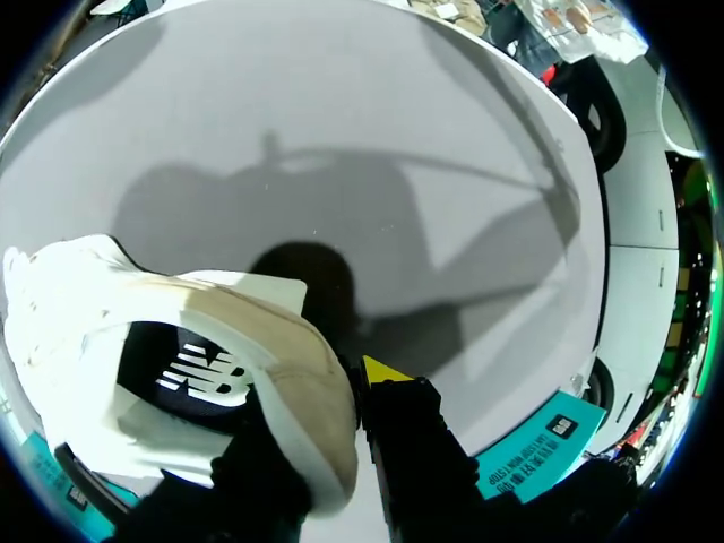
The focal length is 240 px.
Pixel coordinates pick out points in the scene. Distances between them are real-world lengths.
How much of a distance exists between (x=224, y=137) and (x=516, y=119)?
0.333 metres

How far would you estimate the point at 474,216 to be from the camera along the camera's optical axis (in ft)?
0.630

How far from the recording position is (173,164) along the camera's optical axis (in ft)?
0.387

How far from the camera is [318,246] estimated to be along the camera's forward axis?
154 millimetres

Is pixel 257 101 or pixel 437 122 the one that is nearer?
pixel 257 101

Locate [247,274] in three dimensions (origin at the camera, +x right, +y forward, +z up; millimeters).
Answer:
(-66, 137, -2)

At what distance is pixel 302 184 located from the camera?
148 mm

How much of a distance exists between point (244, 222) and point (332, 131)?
8.8 cm

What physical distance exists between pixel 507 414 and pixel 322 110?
41.8 centimetres

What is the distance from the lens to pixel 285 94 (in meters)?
0.137

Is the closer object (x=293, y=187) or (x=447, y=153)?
(x=293, y=187)

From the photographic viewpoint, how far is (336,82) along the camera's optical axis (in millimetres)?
147

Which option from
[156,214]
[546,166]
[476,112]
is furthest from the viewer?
[546,166]

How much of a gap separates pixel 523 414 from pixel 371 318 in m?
0.347

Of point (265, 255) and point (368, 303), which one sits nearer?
point (265, 255)

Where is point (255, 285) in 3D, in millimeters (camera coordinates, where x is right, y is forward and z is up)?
(-59, 133, -9)

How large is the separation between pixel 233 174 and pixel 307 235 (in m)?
0.065

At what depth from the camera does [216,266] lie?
0.135m

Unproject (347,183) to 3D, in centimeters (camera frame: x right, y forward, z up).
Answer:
(-0.5, 15.7, 6.0)

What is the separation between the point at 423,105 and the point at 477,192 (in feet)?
0.309

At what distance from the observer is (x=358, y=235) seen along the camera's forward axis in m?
0.161

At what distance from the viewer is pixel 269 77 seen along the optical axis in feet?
0.431

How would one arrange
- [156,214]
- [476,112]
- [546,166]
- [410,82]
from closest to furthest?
1. [156,214]
2. [410,82]
3. [476,112]
4. [546,166]
